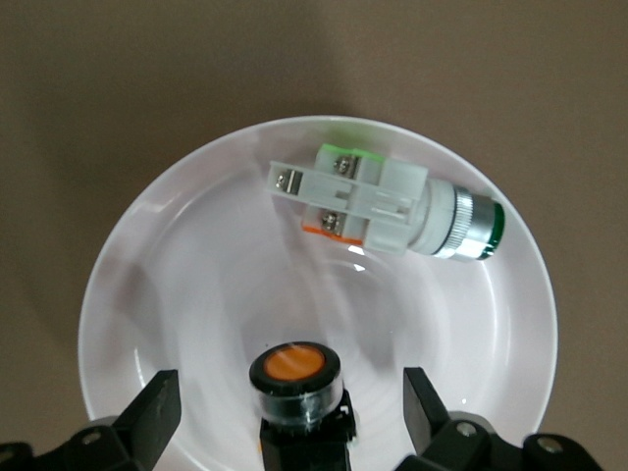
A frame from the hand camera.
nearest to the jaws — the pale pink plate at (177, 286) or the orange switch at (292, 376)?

In the comparison of the pale pink plate at (177, 286) and the orange switch at (292, 376), the gripper's nearest is the orange switch.

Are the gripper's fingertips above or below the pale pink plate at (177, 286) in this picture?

The gripper's fingertips appear below the pale pink plate at (177, 286) in the picture.

